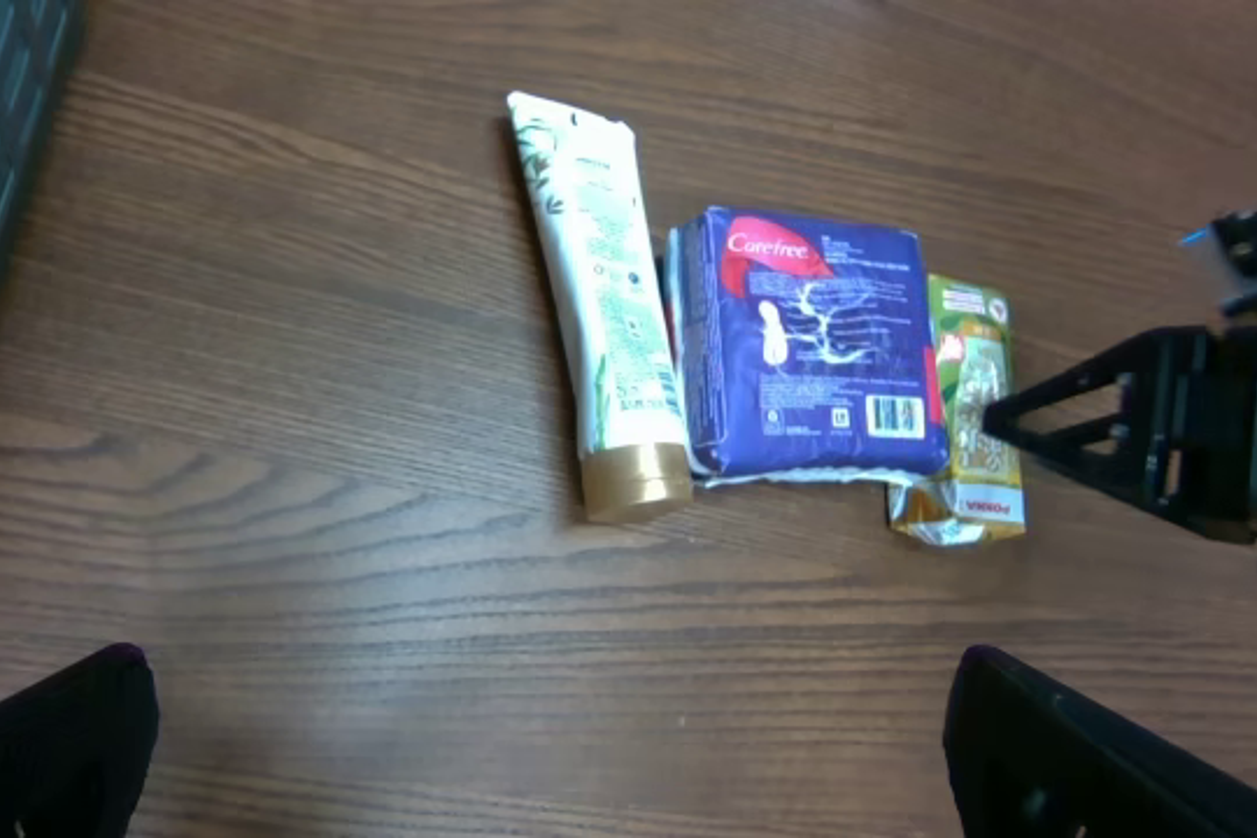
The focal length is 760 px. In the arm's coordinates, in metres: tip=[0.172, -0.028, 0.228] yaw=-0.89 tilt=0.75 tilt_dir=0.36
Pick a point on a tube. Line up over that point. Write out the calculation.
Tube: pixel (578, 161)
Spot straight below the gripper: (372, 636)
Offset right in the picture: about 0.081 m
Offset up in the picture: about 0.220 m
Picture right, in the arm's axes = (cos(yaw), sin(yaw)) = (cos(-0.89), sin(-0.89)) = (0.629, -0.777)
Picture up, in the arm's axes = (-sin(yaw), cos(yaw)) = (0.777, 0.629)
Move = offset right * picture right + offset up * picture up = 0.081 * (0.629, -0.777) + 0.220 * (0.777, 0.629) = (0.222, 0.075) m
New position = tip + move = (0.172, -0.028) + (0.222, 0.075) = (0.394, 0.047) m
Distance to move = sqrt(0.222^2 + 0.075^2) = 0.234 m
Lined up already (within 0.02 m)? 0.234 >= 0.02, so no
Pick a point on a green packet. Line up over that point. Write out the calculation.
Green packet: pixel (962, 508)
Spot straight below the gripper: (372, 636)
Offset right in the picture: about 0.275 m
Offset up in the picture: about 0.060 m
Picture right, in the arm's axes = (cos(yaw), sin(yaw)) = (cos(-0.89), sin(-0.89)) = (0.629, -0.777)
Picture up, in the arm's axes = (-sin(yaw), cos(yaw)) = (0.777, 0.629)
Move = offset right * picture right + offset up * picture up = 0.275 * (0.629, -0.777) + 0.060 * (0.777, 0.629) = (0.220, -0.176) m
New position = tip + move = (0.172, -0.028) + (0.220, -0.176) = (0.392, -0.204) m
Distance to move = sqrt(0.220^2 + (-0.176)^2) = 0.282 m
Lined up already (within 0.02 m)? 0.282 >= 0.02, so no
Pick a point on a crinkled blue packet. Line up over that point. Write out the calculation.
Crinkled blue packet: pixel (797, 289)
Spot straight below the gripper: (372, 636)
Offset right in the picture: about 0.177 m
Offset up in the picture: about 0.155 m
Picture right, in the arm's axes = (cos(yaw), sin(yaw)) = (cos(-0.89), sin(-0.89)) = (0.629, -0.777)
Picture up, in the arm's axes = (-sin(yaw), cos(yaw)) = (0.777, 0.629)
Move = offset right * picture right + offset up * picture up = 0.177 * (0.629, -0.777) + 0.155 * (0.777, 0.629) = (0.232, -0.040) m
New position = tip + move = (0.172, -0.028) + (0.232, -0.040) = (0.404, -0.068) m
Distance to move = sqrt(0.232^2 + (-0.040)^2) = 0.235 m
Lined up already (within 0.02 m)? 0.235 >= 0.02, so no
